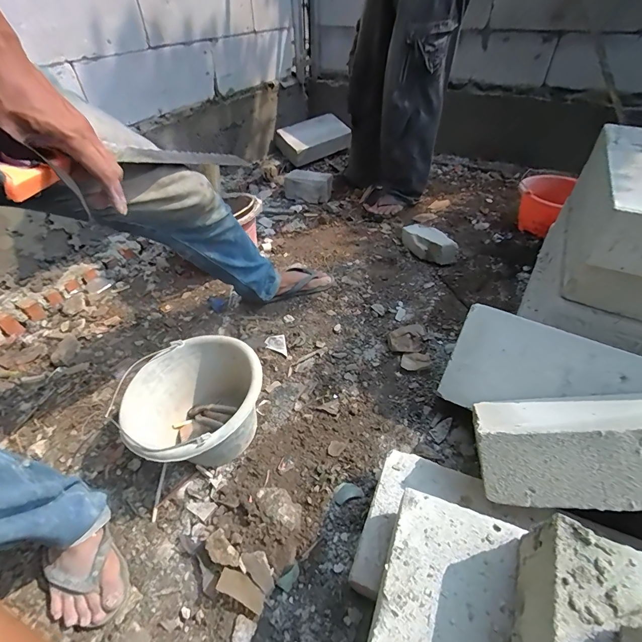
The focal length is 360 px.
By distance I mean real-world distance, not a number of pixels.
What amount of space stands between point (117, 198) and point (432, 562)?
1.792 ft

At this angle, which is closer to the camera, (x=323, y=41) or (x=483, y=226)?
(x=483, y=226)

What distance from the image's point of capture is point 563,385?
2.036ft

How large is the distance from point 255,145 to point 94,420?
1.434m

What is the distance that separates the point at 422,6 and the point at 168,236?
2.991 feet

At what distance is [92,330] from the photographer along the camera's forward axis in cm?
102.8

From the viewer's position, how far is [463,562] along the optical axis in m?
0.397

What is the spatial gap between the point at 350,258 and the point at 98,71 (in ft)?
3.167

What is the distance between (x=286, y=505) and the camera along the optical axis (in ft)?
2.040

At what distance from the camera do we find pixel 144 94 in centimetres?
122.9

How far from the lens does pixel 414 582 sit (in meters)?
0.389

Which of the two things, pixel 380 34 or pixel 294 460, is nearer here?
pixel 294 460

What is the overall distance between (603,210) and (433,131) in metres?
0.795

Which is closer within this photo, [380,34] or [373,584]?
[373,584]

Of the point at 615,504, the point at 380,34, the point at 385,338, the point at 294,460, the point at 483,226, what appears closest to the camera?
the point at 615,504

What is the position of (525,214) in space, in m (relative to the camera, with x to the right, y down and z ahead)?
(0.713, -0.371, 1.243)

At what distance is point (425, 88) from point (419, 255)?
50.7 cm

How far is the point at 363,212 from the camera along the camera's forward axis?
4.864 ft

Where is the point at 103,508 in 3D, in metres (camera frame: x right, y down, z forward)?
(-0.374, 0.323, 0.614)

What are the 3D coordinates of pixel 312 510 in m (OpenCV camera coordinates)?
(-0.016, 0.335, 0.629)

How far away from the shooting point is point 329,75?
1.823 metres

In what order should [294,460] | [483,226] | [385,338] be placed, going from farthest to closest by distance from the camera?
[483,226], [385,338], [294,460]

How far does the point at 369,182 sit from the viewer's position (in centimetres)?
150.7
